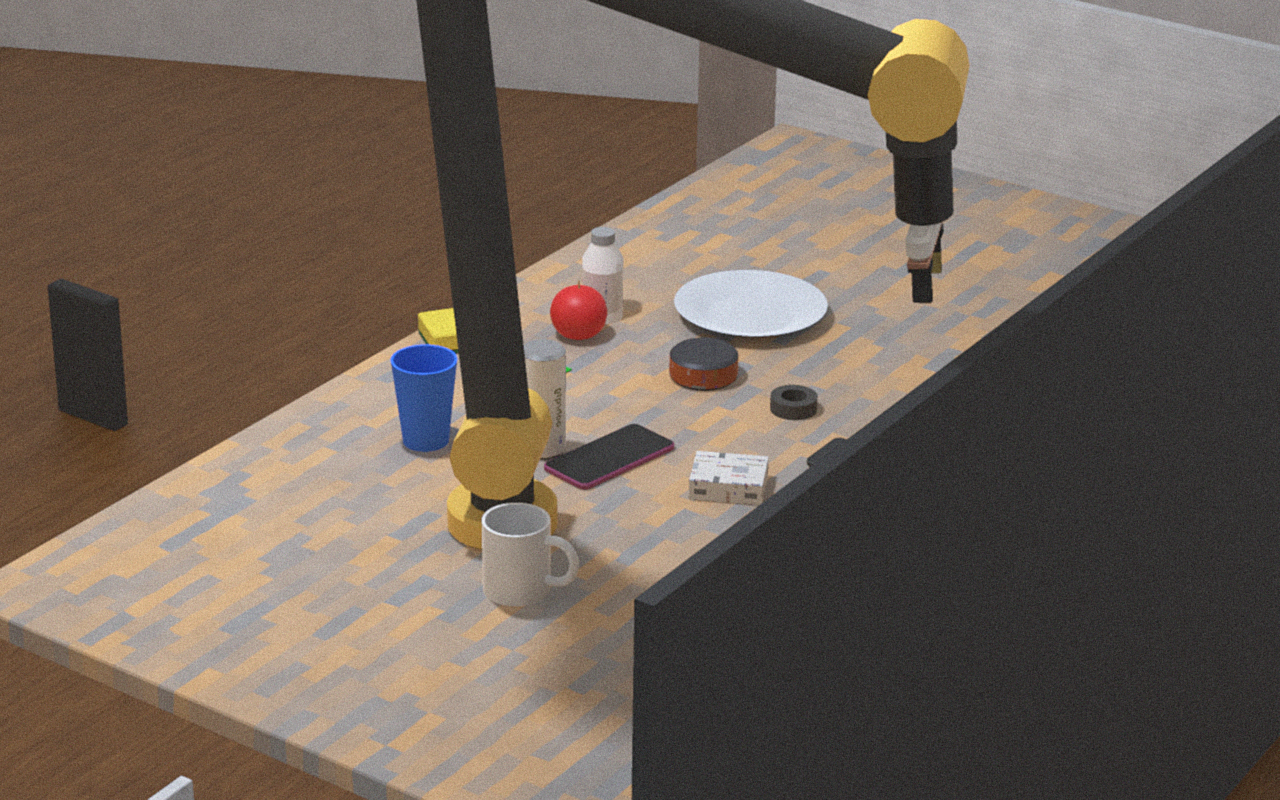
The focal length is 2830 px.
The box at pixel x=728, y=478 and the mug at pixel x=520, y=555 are 1 foot apart.
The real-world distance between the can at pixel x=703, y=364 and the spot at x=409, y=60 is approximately 10 feet.
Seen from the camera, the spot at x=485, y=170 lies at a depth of 10 feet.
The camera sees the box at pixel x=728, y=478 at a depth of 11 feet.
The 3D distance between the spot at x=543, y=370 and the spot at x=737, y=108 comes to 8 feet.
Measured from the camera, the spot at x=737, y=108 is 18 feet away.
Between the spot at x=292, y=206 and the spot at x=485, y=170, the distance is 9 feet.
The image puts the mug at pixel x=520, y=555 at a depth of 10 feet.
